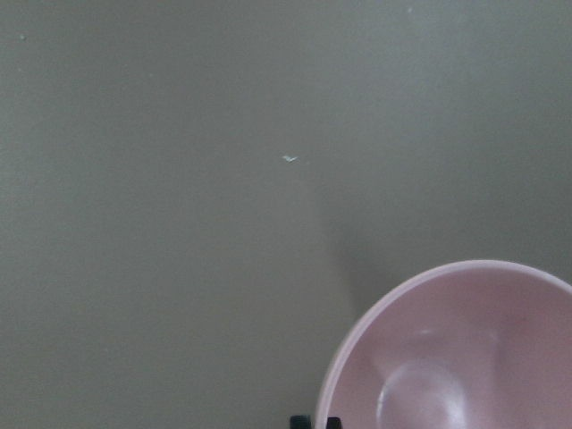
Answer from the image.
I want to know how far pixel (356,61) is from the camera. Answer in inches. 10.0 inches.
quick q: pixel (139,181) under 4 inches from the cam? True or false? False.
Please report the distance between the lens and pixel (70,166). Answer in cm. 23.9 centimetres.
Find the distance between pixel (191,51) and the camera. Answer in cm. 25.6 centimetres.
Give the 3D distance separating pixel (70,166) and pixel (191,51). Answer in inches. 3.9 inches.
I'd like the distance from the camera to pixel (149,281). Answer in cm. 22.3 centimetres.
